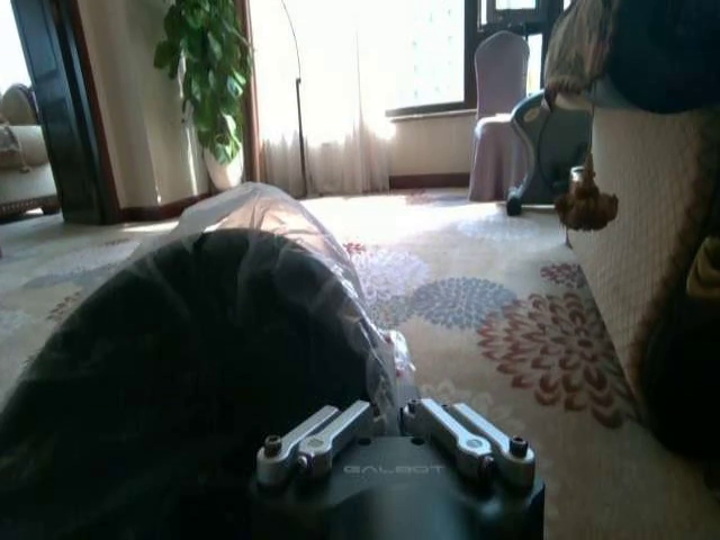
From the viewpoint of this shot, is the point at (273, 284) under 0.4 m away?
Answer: yes
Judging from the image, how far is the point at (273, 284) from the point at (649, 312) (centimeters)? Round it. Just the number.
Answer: 70
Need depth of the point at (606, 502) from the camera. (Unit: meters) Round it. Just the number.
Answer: 0.58
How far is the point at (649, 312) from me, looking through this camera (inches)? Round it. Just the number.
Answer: 25
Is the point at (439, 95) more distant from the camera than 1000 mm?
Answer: yes
